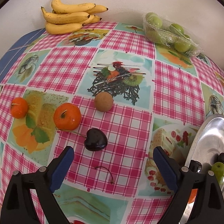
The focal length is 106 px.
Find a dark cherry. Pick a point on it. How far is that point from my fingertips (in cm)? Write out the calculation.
Where the fingertips would meet: pixel (112, 145), depth ≈ 13.1 cm
Dark cherry: pixel (96, 139), depth ≈ 11.8 cm
Forward = object depth − fingertip depth = 11.8 − 13.1 = -1.3 cm
Right of the fingertips ≈ -1.9 cm
Down from the fingertips ≈ -1.0 cm
Distance = √(forward² + right² + down²) = √((-1.3)² + (-1.9)² + (-1.0)²) = 2.5 cm
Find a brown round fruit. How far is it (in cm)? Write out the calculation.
Position in the image: (104, 102)
Edges: (104, 91), (104, 112)
Size in the image = 112 − 91 = 21 px
Real size ≈ 2.7 cm
Distance from the camera = focal length × real size ÷ size in the image = 106 × 2.7 ÷ 21 = 13.6 cm
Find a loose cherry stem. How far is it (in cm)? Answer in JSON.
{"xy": [108, 170], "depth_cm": 12.5}
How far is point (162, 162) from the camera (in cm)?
8.7
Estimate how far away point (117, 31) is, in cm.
23.1
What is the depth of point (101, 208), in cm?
10.5
